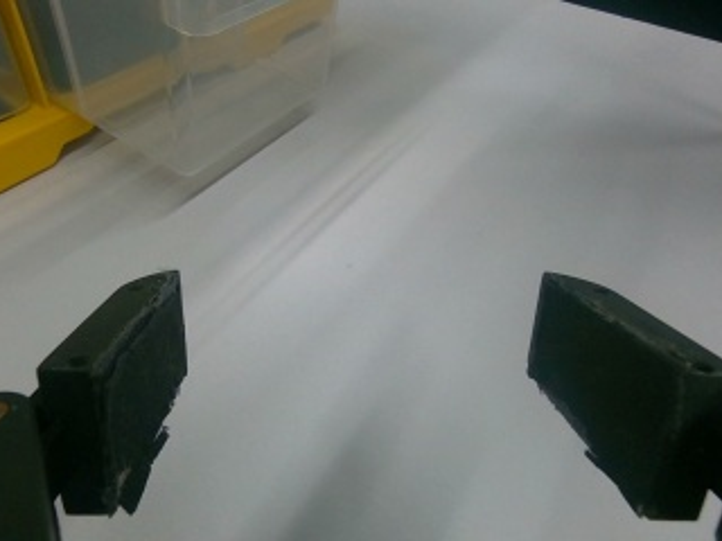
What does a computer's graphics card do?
It processes and produces the images shown on the screen.
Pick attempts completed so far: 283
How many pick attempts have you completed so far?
283 pick attempts
I want to know how far the surface at [260, 321] is from the camera. Roughly is fine. Answer in a sentence.
The depth at the surface at [260, 321] is 0.20m.
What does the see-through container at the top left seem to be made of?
Clear plastic
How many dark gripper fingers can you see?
I can see two gripper fingers.
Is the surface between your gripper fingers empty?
Yes, it is.
camera to the spot at pixel [224, 102] distance pls
Roughly is fine. Answer in a sentence.
Measured from the camera, the spot at pixel [224, 102] is 0.22m away.
